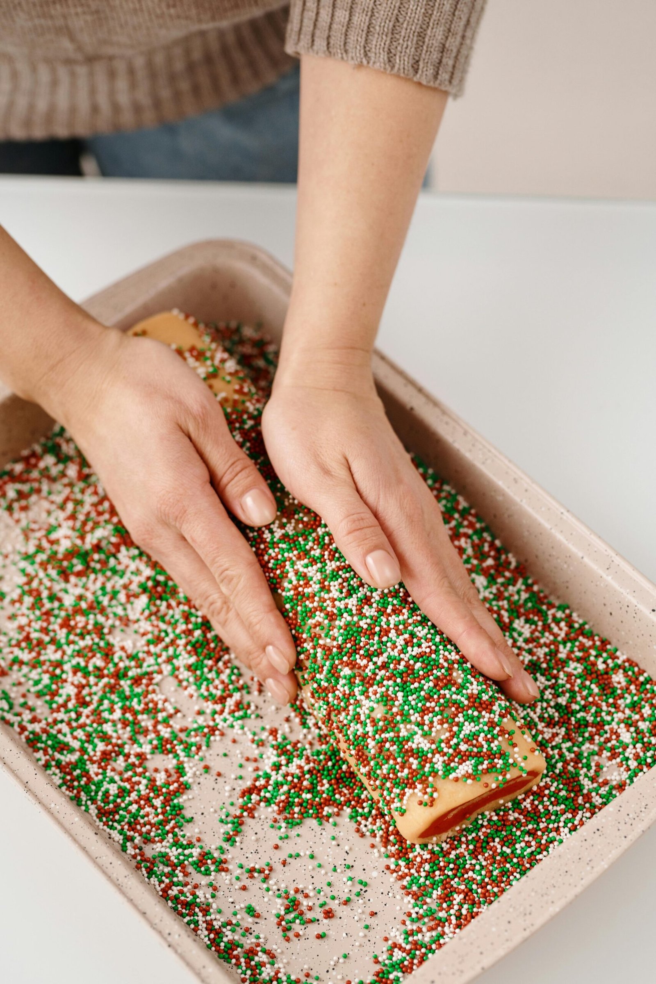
Work out how far the dough roll at column 367, row 638 is from the camera's viewpoint. In m, please. Number only. -> 0.503
In this image, which is closer: pixel column 443, row 239 or pixel column 509, row 536? -> pixel column 509, row 536
Would pixel column 502, row 378 be more than 1.4 meters from the camera in this shot? Yes or no? -> no
How far apart are pixel column 243, row 226 and the dough roll at column 367, row 638 in real space, point to point in m? Number only. -> 0.316
Please report the distance between the lens and pixel column 243, row 226. In m, please. Number only. -> 0.719
How long would a straight line from pixel column 502, row 378 to pixel column 509, row 536 be in m? Number only. -> 0.127
